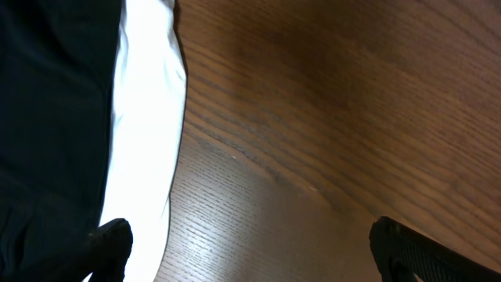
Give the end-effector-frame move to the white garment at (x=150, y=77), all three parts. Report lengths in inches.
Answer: left by 3.4 inches, up by 1.0 inches and forward by 5.9 inches
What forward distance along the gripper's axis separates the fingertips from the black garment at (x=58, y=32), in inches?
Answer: ~5.9 inches
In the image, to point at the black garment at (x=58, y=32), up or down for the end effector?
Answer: up
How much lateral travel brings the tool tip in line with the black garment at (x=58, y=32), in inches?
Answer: left by 6.1 inches
